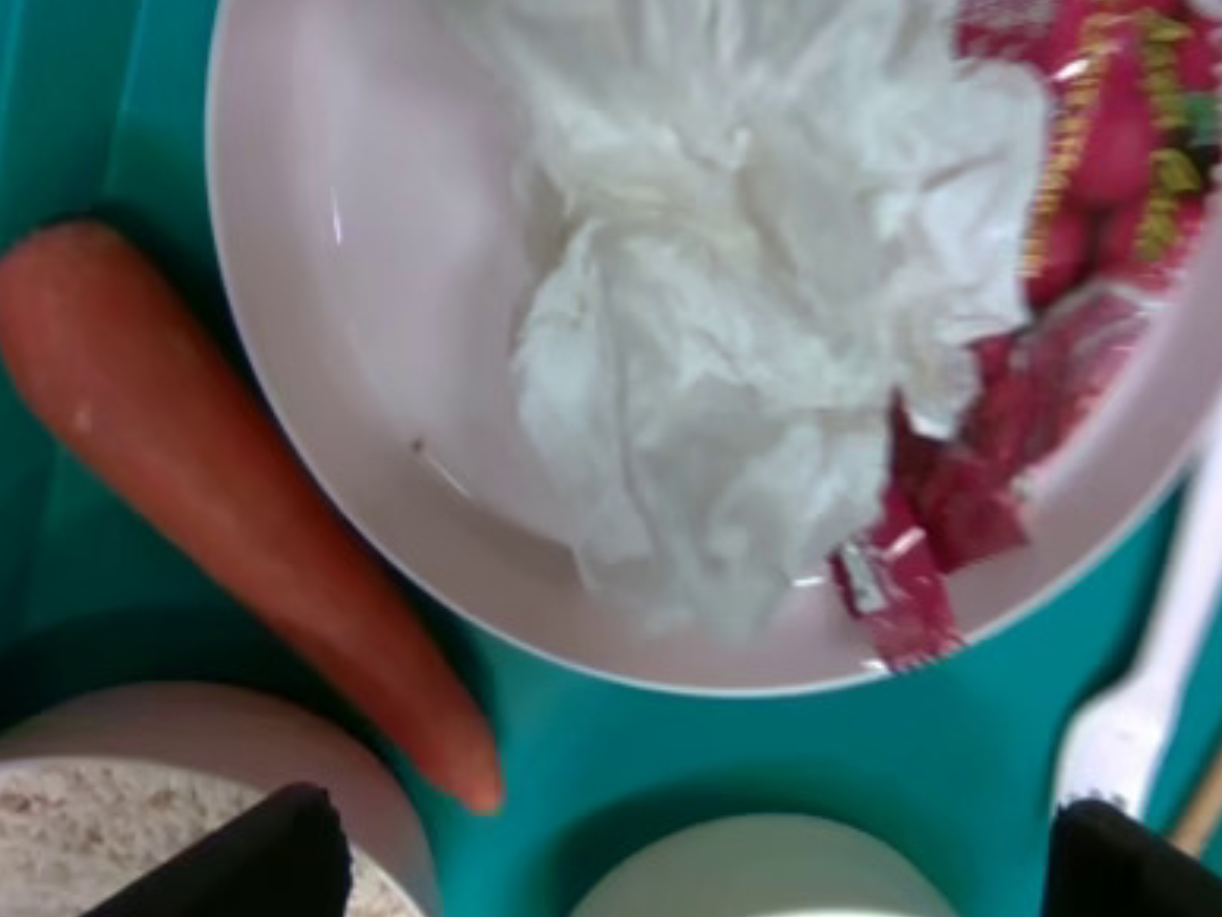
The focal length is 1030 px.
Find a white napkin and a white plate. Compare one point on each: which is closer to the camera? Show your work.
White napkin: at (782, 165), depth ≈ 14.8 cm
White plate: at (357, 111), depth ≈ 17.5 cm
Depths: 14.8 < 17.5
Answer: white napkin
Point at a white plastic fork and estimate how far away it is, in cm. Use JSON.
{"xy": [1119, 732], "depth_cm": 23.8}
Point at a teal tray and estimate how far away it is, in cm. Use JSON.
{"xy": [55, 606], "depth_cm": 20.2}
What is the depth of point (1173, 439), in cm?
19.8
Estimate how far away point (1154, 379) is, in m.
0.200
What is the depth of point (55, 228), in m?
0.160
